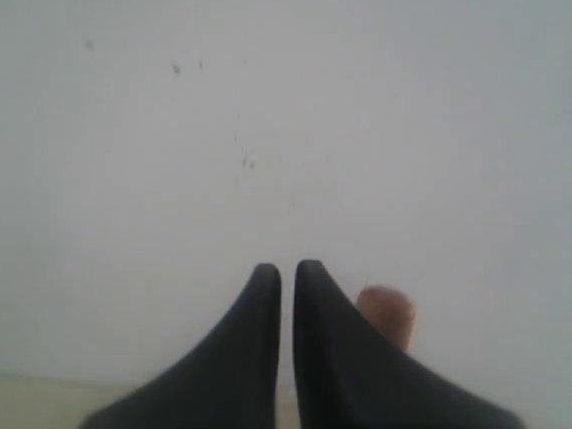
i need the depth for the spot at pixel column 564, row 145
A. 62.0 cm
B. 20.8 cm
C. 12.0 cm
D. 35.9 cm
A.
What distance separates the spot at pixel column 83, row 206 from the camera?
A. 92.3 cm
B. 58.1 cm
B.
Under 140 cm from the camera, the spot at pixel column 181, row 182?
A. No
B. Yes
B.
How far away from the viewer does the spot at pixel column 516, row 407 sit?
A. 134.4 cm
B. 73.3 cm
B.
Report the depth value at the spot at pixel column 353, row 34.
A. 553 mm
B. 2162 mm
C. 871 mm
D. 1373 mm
A.
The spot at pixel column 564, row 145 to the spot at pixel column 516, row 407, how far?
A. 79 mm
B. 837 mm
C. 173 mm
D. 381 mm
D.
